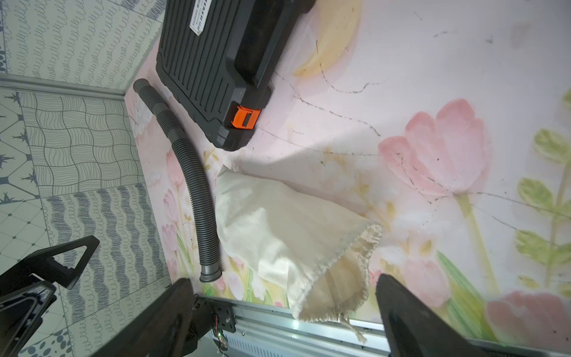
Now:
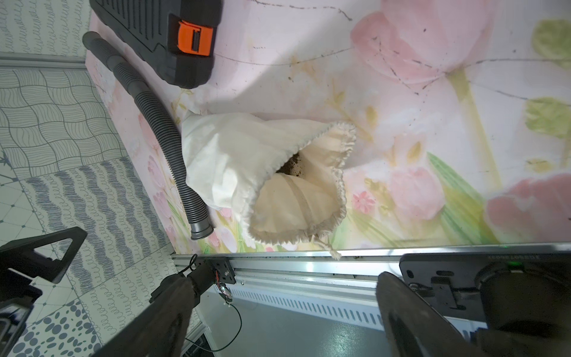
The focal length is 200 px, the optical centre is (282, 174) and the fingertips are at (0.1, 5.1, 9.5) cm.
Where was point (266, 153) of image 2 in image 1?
[320, 253]
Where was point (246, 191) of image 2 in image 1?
[303, 283]
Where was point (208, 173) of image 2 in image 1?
[251, 241]
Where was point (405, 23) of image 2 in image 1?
[423, 150]
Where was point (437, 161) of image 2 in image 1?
[444, 259]
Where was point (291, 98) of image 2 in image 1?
[321, 178]
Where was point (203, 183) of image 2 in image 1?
[245, 249]
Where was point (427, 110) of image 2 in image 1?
[438, 217]
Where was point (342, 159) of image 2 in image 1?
[369, 250]
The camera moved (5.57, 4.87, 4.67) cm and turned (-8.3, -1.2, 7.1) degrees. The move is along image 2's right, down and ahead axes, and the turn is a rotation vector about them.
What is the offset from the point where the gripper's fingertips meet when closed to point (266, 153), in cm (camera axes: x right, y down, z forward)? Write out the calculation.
Same point in image 1: (320, 253)
Lens distortion: small
Corrected for the turn = (320, 253) rotated by (8.3, 1.2, -7.1) degrees = (330, 216)
Shift in x = 330 - 266 = 64 px
Pixels from centre = 330 - 282 = 48 px
Depth = (focal length * move right - pixels from centre * move ahead) / shift = (200 * 5.57 - 48 * 4.67) / 64 = (1114 - 224.16) / 64 = 889.84 / 64 = 13.9 cm
Right of the camera ~ -1.1 cm
Down from the camera ~ -1.3 cm
From the fingertips = (right, down, depth) - fingertips = (-1.1, -1.3, 13.9) - (0.1, 5.1, 9.5) = (-1.2, -6.4, 4.4) cm
Between the fingers? no
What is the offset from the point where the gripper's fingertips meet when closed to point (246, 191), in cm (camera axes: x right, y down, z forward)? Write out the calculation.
Same point in image 1: (303, 283)
Lens distortion: small
Corrected for the turn = (303, 283) rotated by (8.3, 1.2, -7.1) degrees = (317, 245)
Shift in x = 317 - 246 = 71 px
Pixels from centre = 317 - 282 = 35 px
Depth = (focal length * move right - pixels from centre * move ahead) / shift = (200 * 5.57 - 35 * 4.67) / 71 = (1114 - 163.45) / 71 = 950.55 / 71 = 13.4 cm
Right of the camera = (x - centre x) * depth / focal length = (246 - 282) * 13.4 / 200 = -2.4 cm
Down from the camera = (y - centre y) * depth / focal length = (191 - 174) * 13.4 / 200 = 1.1 cm
From the fingertips = (right, down, depth) - fingertips = (-2.4, 1.1, 13.4) - (0.1, 5.1, 9.5) = (-2.5, -4.0, 3.9) cm
Between the fingers? no
